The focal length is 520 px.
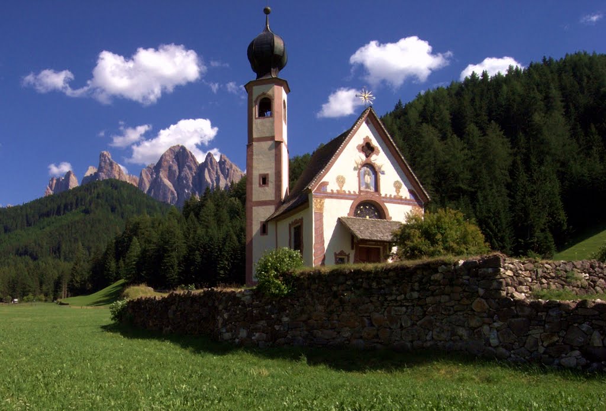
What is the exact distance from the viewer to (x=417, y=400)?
27.6 feet

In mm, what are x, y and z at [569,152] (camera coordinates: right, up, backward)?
(38636, 7650, -75625)

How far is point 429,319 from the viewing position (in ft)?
41.5

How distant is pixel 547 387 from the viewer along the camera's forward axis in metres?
9.21

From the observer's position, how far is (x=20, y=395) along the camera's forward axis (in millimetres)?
9086

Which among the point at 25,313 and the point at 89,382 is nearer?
the point at 89,382

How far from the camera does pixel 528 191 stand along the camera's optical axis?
198 ft

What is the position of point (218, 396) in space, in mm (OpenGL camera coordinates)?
(-1487, -3347, -9117)

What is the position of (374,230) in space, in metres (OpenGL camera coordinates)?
(3.71, -1.28, -26.86)

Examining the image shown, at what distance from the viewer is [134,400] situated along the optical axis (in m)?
8.80

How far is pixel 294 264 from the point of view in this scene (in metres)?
16.2

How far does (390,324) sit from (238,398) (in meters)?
5.46

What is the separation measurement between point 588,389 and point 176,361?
365 inches

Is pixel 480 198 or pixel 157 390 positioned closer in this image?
pixel 157 390

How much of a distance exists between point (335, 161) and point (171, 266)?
53.3m

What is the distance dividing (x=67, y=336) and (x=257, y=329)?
837 cm

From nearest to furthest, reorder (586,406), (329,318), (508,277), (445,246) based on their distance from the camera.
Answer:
(586,406)
(508,277)
(329,318)
(445,246)

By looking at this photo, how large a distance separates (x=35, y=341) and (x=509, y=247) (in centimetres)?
4509

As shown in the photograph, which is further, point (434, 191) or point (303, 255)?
point (434, 191)

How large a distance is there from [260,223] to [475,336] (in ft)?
75.0

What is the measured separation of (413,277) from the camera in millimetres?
13023

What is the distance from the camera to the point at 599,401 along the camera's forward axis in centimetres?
792

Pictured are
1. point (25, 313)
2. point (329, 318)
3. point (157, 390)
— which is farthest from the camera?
point (25, 313)
